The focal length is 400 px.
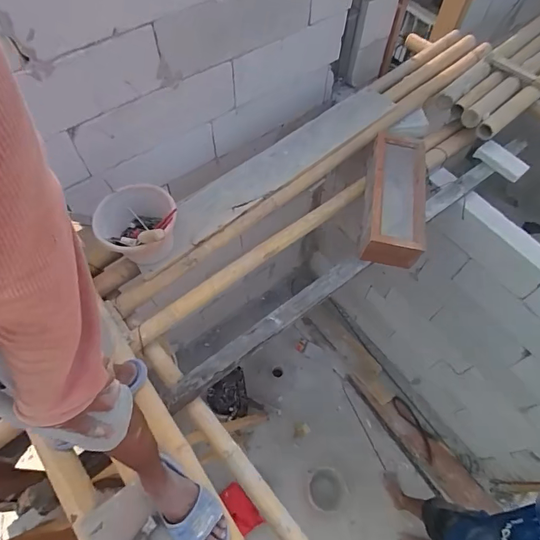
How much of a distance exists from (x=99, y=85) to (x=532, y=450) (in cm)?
233.2

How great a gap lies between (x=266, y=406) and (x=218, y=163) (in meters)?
1.633

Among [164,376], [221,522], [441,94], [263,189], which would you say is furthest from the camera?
[441,94]

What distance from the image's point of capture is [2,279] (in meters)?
0.250

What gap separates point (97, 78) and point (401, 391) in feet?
7.530

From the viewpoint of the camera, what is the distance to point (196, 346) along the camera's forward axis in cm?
264.1

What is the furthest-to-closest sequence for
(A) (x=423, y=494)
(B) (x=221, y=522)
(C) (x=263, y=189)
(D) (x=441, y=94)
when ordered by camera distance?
(A) (x=423, y=494), (D) (x=441, y=94), (C) (x=263, y=189), (B) (x=221, y=522)

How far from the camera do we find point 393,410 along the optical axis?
247.4cm

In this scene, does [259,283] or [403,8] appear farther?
[259,283]

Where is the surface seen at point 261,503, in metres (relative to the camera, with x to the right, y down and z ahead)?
(-0.021, 0.603, 1.023)

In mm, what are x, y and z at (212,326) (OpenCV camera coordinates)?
(-394, 390, 2710)

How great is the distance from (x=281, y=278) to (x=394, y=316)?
94.8 cm

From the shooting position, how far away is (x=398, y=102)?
60.88 inches

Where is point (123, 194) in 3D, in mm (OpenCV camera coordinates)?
(-430, -223, 1160)

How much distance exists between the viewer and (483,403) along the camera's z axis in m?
2.009

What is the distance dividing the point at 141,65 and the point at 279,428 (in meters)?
2.229

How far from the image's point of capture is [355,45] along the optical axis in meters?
1.621

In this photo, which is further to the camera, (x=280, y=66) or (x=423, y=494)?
(x=423, y=494)

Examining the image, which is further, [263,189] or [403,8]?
[403,8]

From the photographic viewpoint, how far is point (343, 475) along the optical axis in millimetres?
2514

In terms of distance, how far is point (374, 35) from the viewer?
1.612m

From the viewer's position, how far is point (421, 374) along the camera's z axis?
2.385 m

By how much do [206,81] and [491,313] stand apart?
143.9 centimetres
